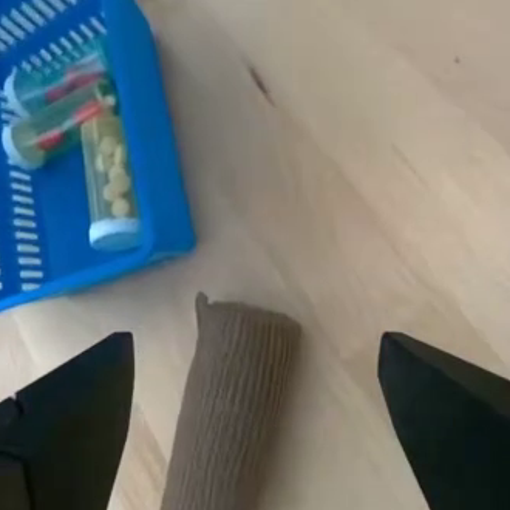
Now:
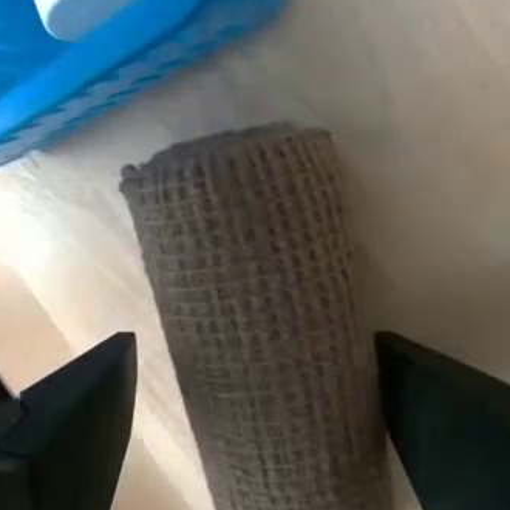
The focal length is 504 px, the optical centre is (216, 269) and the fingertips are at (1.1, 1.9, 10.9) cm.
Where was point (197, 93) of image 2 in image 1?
[152, 282]
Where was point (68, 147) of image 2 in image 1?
[82, 297]
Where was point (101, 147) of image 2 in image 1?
[100, 300]
